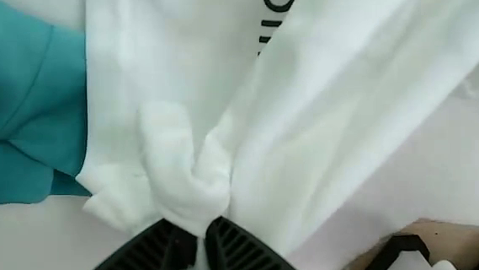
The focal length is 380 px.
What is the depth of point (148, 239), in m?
0.113
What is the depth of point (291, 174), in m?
0.150
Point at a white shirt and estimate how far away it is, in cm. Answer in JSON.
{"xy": [186, 185], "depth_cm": 13.1}
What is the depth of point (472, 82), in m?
0.157
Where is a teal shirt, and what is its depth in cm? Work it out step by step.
Location: (8, 116)
Edge pixels: (19, 12), (19, 202)
Size in pixels = 202 - 12 = 190 px
Real size: about 7.7 cm
Depth = focal length * real size / size in pixels = 380 * 7.7 / 190 = 15.4 cm
